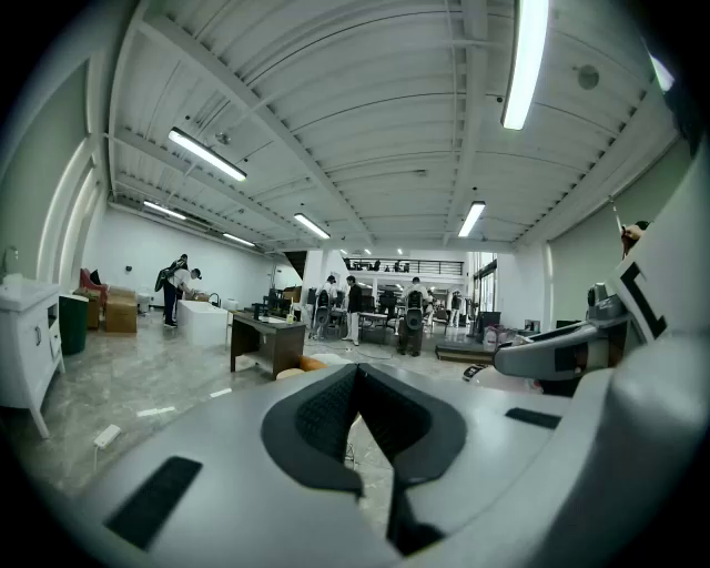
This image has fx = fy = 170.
What depth does the camera see the surface at (209, 262) at? A rough figure will do.
4.4 m
What depth does the camera see the surface at (279, 200) at? A rough figure will do.
3.0 m
What depth does the camera see the surface at (213, 376) at? A rough figure will do.
1.4 m
